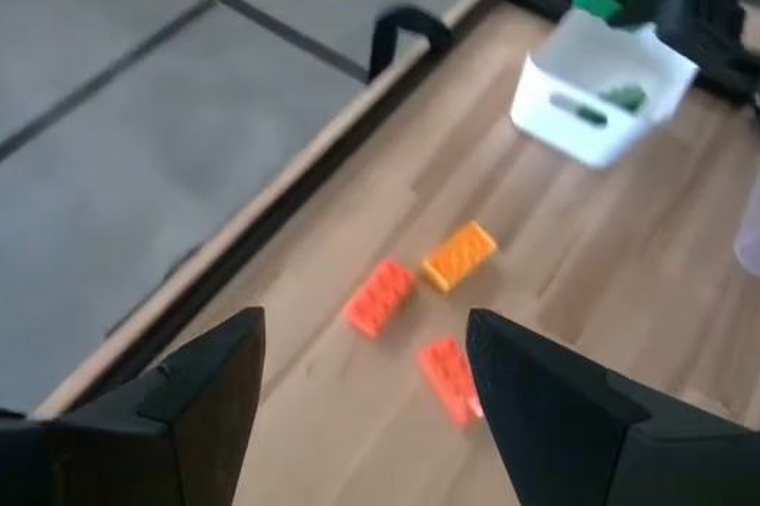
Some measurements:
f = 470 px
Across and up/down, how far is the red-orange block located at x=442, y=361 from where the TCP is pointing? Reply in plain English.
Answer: Translate 7.8 centimeters right and 15.7 centimeters down.
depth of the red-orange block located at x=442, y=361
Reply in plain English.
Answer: Roughly 37.6 centimeters.
